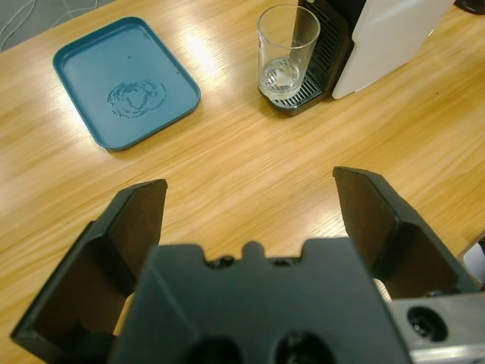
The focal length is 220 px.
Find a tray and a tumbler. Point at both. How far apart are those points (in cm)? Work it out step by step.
Tray: pixel (125, 80), depth: about 36.3 cm
Tumbler: pixel (287, 49), depth: about 24.9 cm
Difference in the image plane: about 24.4 cm
Depth difference = 36.3 - 24.9 = 11.4 cm
Distance = sqrt(difference in the image plane^2 + depth difference^2) = sqrt(24.4^2 + 11.4^2) = 26.9 cm
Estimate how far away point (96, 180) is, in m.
0.311
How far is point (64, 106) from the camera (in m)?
0.348
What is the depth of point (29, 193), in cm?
30.4
